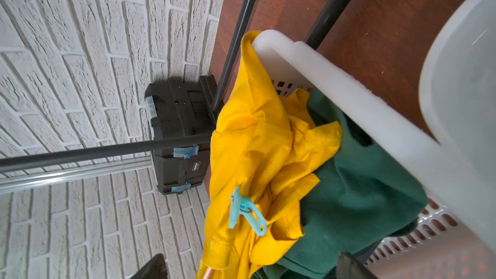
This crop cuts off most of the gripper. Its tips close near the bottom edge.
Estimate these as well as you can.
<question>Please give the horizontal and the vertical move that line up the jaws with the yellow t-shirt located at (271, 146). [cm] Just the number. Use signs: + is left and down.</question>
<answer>-1.4, -2.6</answer>
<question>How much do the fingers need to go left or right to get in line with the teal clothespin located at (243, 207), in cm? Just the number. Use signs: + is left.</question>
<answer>1.0</answer>
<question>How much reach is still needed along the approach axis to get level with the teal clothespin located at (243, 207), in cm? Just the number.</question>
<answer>6.2</answer>
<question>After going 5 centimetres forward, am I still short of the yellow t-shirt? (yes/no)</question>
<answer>Yes</answer>
